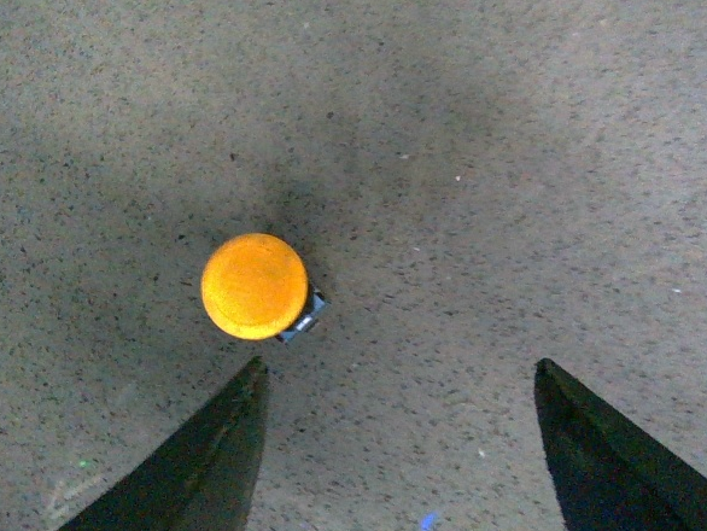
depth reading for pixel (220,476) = 0.07 m.
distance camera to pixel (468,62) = 0.26 m.
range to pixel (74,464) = 0.24 m.
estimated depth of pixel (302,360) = 0.23 m.
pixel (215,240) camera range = 0.25 m.
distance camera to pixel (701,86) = 0.25 m.
